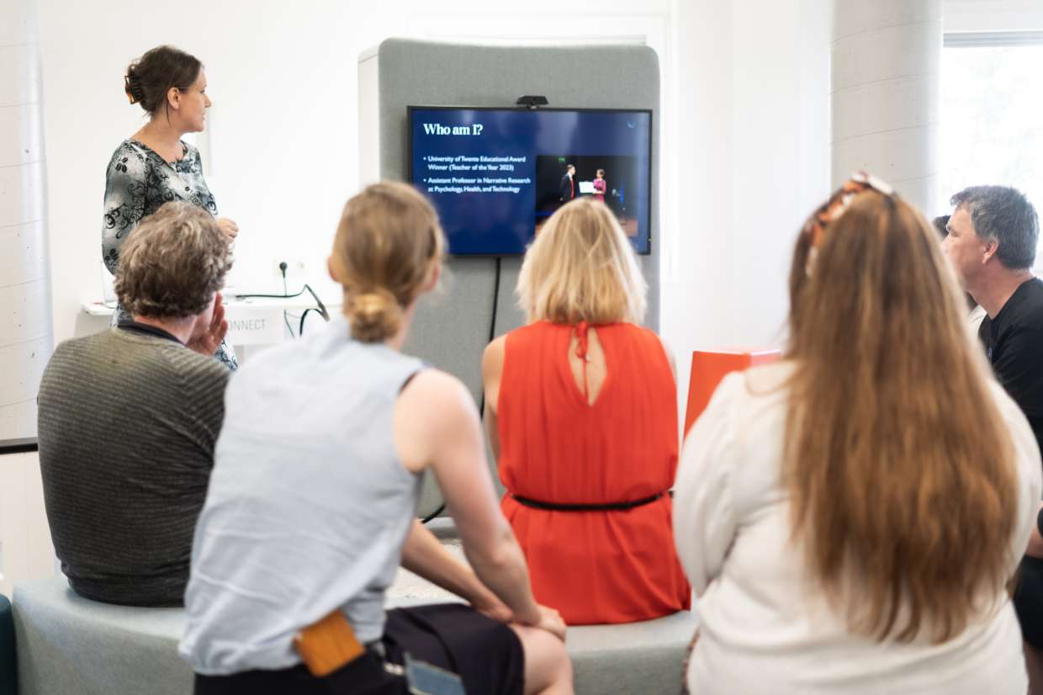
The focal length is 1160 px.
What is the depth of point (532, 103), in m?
3.691
